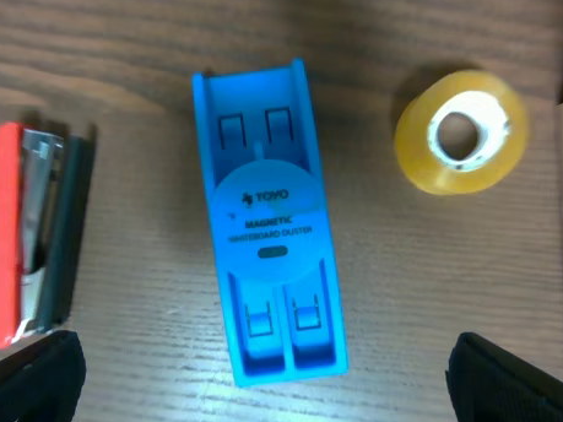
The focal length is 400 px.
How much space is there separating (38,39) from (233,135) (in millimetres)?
113

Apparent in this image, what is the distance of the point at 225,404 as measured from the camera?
19.5 cm

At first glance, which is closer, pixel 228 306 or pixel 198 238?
pixel 228 306

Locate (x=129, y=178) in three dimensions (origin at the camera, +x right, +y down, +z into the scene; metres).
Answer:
(-0.076, -0.016, 0.195)

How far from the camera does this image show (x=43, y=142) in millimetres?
179

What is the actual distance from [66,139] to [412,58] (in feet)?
0.582

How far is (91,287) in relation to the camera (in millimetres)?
194

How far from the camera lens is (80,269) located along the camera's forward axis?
193mm

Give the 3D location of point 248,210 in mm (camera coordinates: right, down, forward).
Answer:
(-14, 0, 170)

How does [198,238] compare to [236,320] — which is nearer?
[236,320]

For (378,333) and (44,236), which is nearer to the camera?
(44,236)

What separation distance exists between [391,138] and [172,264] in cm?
12.6

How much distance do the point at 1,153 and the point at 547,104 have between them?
0.863ft

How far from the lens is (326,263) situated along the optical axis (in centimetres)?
17.2

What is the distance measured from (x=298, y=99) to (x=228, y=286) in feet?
0.286

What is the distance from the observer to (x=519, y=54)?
0.669 feet

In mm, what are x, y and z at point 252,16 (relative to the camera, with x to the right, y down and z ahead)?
(-15, -97, 199)

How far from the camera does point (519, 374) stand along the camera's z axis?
0.073 meters

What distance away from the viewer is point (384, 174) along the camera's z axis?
20.0 centimetres

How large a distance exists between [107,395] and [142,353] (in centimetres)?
2.8

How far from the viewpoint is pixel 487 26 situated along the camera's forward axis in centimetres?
20.4
